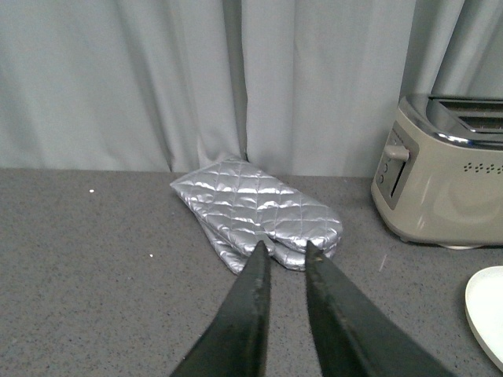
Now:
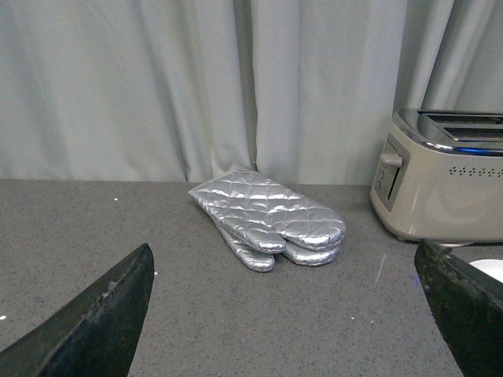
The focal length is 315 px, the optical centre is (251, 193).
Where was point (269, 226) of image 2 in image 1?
[258, 225]
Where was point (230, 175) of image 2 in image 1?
[217, 165]
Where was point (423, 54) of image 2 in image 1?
[436, 30]
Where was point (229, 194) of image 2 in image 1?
[215, 187]
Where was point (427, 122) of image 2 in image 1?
[439, 110]
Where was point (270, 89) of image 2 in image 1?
[262, 70]
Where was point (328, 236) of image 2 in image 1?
[323, 239]
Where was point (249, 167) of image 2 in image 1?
[239, 156]
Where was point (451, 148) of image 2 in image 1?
[466, 140]
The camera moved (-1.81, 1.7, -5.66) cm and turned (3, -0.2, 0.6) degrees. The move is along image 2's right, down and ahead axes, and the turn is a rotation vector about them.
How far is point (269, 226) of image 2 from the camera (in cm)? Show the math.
Same point in image 1: (258, 225)
Lens distortion: small
Without the rotation = (258, 225) rotated by (-3, 0.2, -0.6) degrees = (260, 242)
Parallax in y = 242 - 226 = 16 px
Pixels from centre = 242 - 193 = 49 px
Depth = (focal length · move down - pixels from centre · move ahead) / parallax = (315 · 1.7 - 49 · (-5.66)) / 16 = (535.5 - (-277.34)) / 16 = 812.84 / 16 = 50.8 cm
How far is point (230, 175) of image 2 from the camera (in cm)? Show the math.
Same point in image 1: (217, 165)
Lens distortion: small
Without the rotation = (217, 165) rotated by (-3, 0.2, -0.6) degrees = (218, 182)
Parallax in x = 218 - 230 = -12 px
Pixels from centre = 218 - 251 = -33 px
Depth = (focal length · move right - pixels from centre · move ahead) / parallax = (315 · (-1.81) - (-33) · (-5.66)) / (-12) = (-570.15 - 186.78) / (-12) = -756.93 / (-12) = 63.1 cm
